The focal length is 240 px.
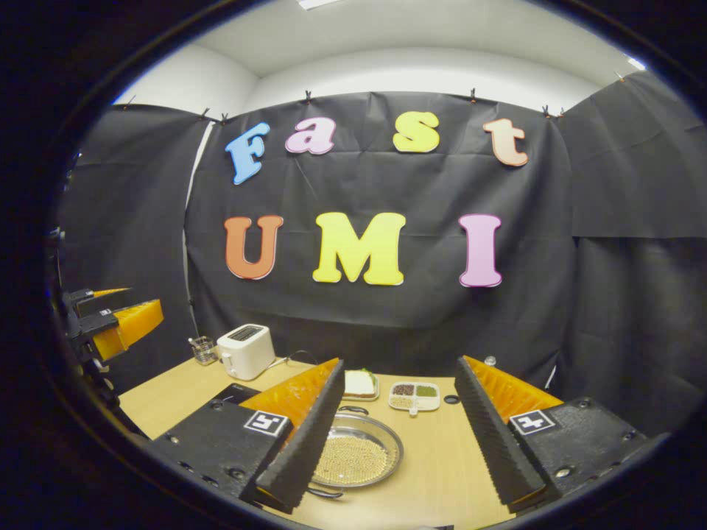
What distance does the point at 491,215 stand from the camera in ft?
2.47

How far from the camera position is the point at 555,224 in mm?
670

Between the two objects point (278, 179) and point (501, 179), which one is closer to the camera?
point (501, 179)

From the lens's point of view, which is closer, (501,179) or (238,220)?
(501,179)

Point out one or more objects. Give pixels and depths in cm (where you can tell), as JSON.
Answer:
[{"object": "wooden table", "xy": [432, 471]}, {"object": "pot", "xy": [359, 457]}, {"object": "sandwich plate", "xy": [360, 384], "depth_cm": 65.7}, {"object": "glass cup", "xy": [204, 351]}, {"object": "compartment dish", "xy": [416, 396], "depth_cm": 60.3}, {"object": "white toaster", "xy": [246, 351], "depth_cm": 68.8}]

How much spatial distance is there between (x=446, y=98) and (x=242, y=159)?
968 mm

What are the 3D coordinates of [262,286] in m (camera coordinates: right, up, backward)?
(-0.387, -0.100, -0.942)

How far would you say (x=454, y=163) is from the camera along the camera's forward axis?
783mm

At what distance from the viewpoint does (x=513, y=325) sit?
75.0 centimetres

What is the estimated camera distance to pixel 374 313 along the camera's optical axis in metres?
0.89

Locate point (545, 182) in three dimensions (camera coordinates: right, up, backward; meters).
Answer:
(0.757, 0.402, -0.669)

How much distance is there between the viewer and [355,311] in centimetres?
90.4

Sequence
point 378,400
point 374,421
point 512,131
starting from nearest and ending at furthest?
point 374,421 < point 378,400 < point 512,131

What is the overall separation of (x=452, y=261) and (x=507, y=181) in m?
0.44

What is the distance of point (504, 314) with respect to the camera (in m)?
0.76

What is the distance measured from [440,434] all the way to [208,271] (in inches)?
45.79

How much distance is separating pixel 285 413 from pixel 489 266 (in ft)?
2.86

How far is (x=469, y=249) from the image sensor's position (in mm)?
785
